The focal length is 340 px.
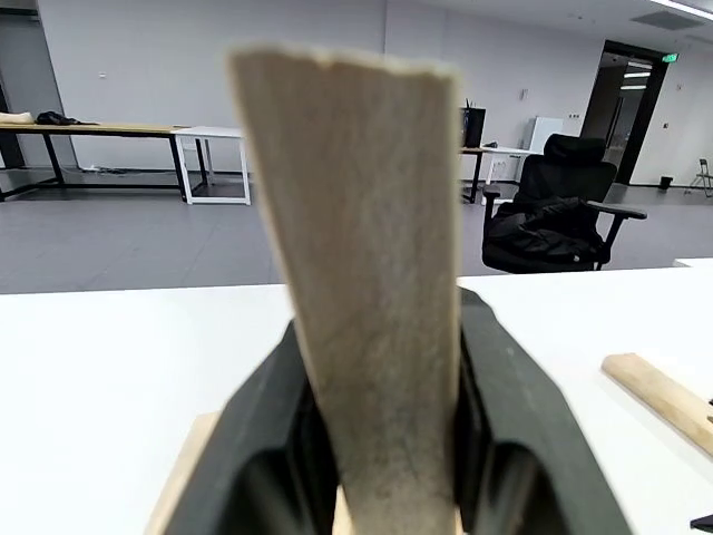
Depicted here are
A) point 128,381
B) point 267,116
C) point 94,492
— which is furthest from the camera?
point 128,381

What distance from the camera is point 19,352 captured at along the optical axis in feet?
1.094

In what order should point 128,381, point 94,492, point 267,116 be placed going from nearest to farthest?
point 267,116 < point 94,492 < point 128,381

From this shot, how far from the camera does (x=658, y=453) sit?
289mm

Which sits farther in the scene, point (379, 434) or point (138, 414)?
point (138, 414)

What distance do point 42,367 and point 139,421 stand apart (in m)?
0.136

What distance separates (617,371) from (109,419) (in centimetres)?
49.5

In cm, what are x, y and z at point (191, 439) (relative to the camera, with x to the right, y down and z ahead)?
(-13.7, 11.8, 26.0)

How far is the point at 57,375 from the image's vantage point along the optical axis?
31.3 centimetres

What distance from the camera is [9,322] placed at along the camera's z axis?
14.61 inches

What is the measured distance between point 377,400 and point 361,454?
0.039ft

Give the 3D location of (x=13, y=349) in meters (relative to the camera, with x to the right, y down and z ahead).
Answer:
(-0.361, 0.064, 0.337)

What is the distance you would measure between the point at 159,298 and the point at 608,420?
1.728 feet

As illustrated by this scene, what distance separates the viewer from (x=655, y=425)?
1.041 feet

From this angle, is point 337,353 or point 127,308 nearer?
point 337,353

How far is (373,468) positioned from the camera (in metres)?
0.064

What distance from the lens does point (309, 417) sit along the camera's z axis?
0.057 meters

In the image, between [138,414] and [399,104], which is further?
[138,414]

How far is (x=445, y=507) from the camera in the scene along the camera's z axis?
0.067m

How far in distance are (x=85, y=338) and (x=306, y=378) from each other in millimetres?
423

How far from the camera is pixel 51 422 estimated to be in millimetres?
268

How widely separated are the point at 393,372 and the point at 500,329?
0.025m

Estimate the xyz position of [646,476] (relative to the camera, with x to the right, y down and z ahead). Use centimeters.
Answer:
(22.2, 15.3, 26.7)
